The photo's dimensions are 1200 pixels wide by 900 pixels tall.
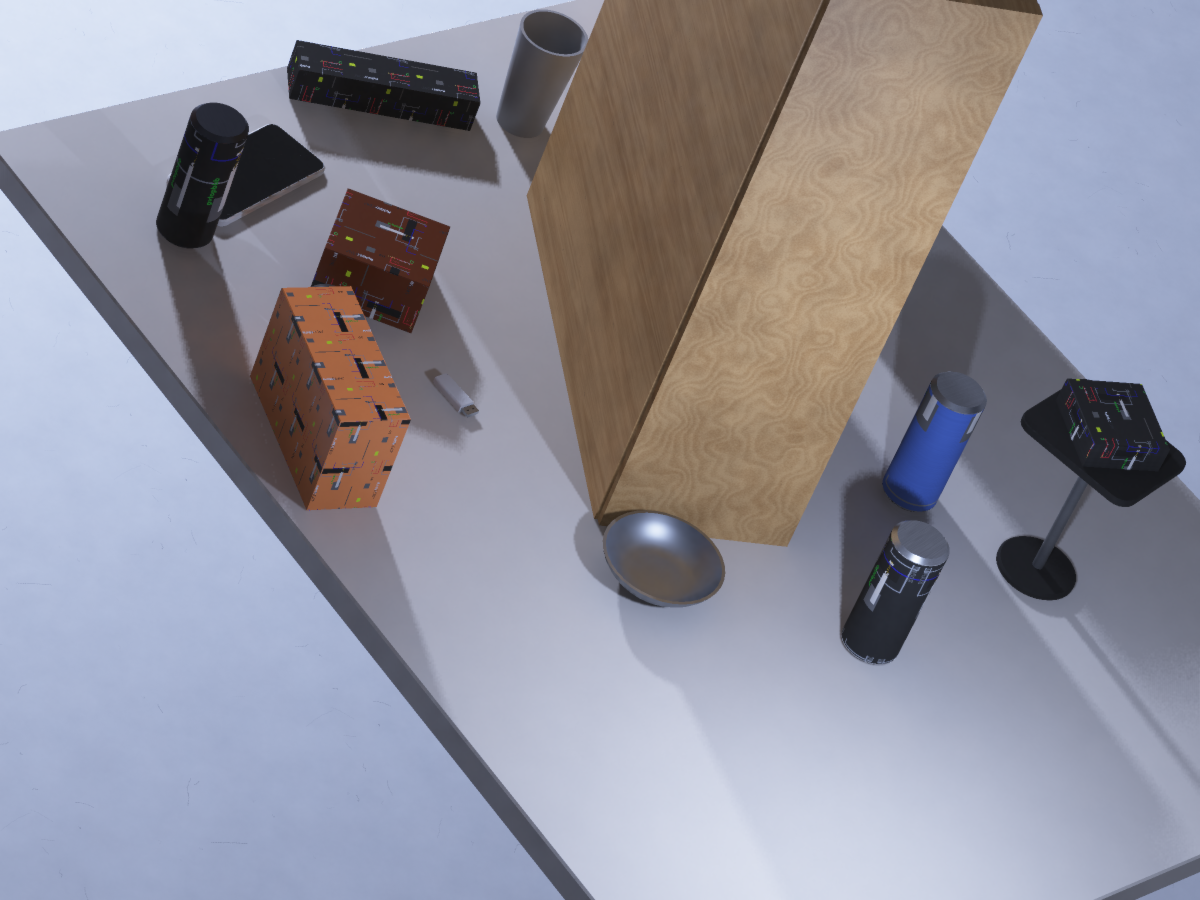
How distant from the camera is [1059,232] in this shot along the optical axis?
19.409 ft

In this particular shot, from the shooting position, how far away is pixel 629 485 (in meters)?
3.933

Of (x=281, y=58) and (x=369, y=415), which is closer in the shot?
(x=369, y=415)

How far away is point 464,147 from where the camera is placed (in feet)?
14.050

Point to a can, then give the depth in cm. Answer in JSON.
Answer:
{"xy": [895, 592], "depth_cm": 388.2}

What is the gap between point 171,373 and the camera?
3.935 metres

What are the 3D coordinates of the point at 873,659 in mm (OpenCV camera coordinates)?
(237, 181, 3935)

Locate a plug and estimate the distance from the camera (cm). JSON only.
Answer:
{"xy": [455, 395], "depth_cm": 401.3}

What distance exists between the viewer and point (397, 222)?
4.080 metres

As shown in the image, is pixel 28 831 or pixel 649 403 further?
pixel 28 831

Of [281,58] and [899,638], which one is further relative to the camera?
[281,58]

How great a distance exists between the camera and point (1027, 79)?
614.1 centimetres

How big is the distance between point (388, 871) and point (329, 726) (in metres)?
0.202

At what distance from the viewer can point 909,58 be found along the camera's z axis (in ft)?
11.912

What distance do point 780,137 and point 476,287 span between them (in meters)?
0.548

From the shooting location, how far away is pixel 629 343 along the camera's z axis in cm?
393.0

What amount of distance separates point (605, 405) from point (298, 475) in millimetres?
286

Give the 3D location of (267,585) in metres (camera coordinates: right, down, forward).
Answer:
(-0.366, 0.149, 4.998)

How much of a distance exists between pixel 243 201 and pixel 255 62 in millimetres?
1561
